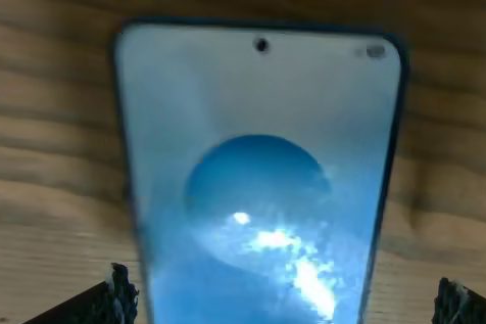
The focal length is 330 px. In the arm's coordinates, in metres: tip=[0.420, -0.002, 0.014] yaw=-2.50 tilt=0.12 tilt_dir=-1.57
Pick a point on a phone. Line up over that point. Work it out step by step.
Phone: at (260, 103)
Going straight down, the gripper lands at: (281, 276)
Error right in the image ≈ -0.006 m
Error up in the image ≈ 0.054 m
Image right, in the arm's axes = (cos(yaw), sin(yaw)) = (cos(-2.50), sin(-2.50)) = (-0.801, -0.598)
Image up, in the arm's axes = (-sin(yaw), cos(yaw)) = (0.598, -0.801)
Move = error right * image right + error up * image up = -0.006 * (-0.801, -0.598) + 0.054 * (0.598, -0.801) = (0.037, -0.040) m
New position = tip + move = (0.420, -0.002) + (0.037, -0.040) = (0.457, -0.042) m
Distance to move = sqrt(0.037^2 + (-0.040)^2) = 0.054 m
Lined up to begin with (within 0.02 m)? 0.054 >= 0.02, so no
